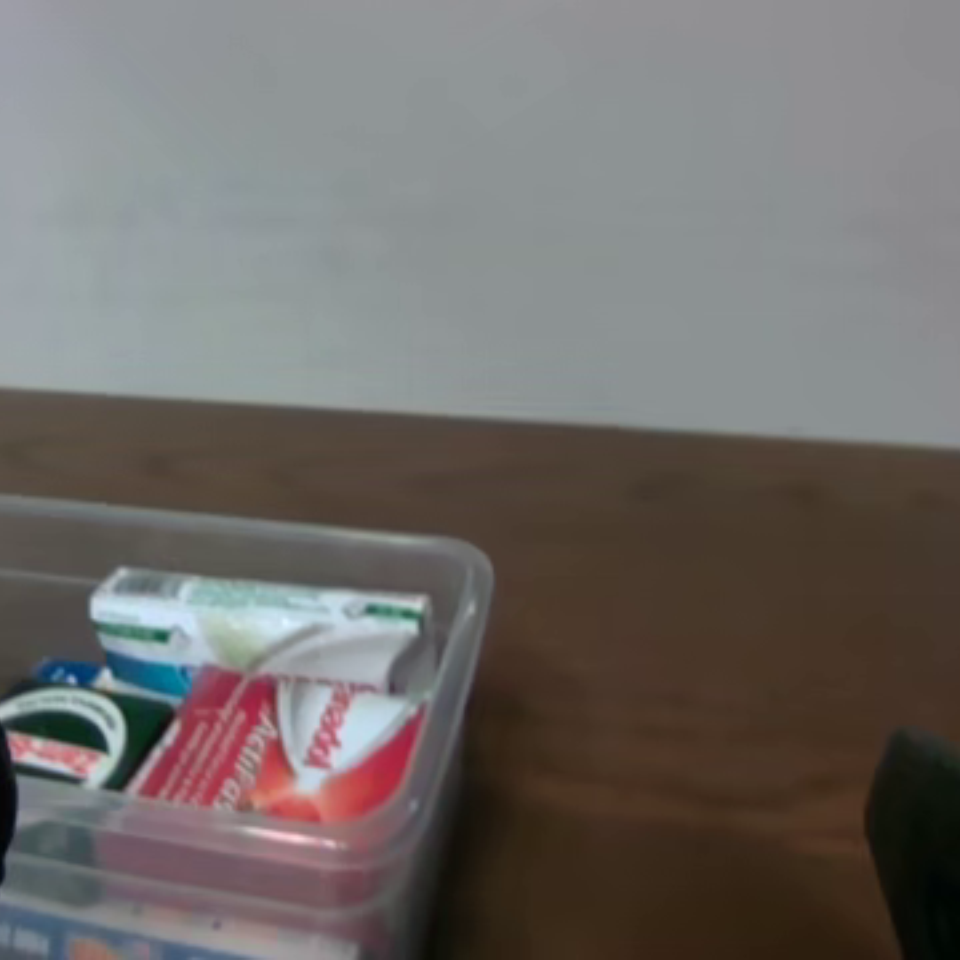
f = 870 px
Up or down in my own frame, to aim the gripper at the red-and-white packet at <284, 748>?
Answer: Down
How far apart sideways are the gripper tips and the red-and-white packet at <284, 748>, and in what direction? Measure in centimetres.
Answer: Left 4.7 cm
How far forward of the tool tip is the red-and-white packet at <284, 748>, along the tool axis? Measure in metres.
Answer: 0.126 m
